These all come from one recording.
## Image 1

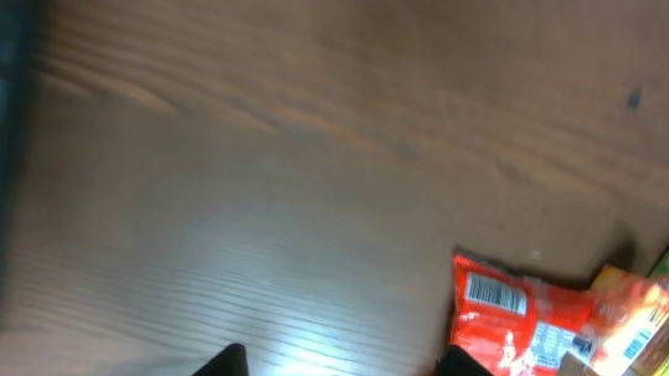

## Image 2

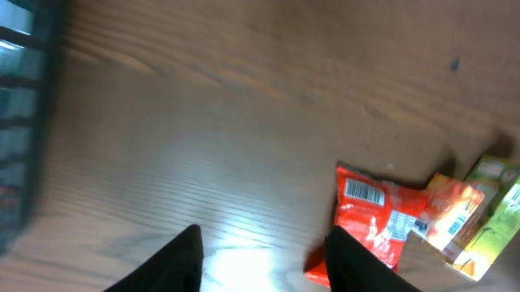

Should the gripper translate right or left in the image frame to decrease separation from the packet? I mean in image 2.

Right.

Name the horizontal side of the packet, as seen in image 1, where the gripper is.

Left.

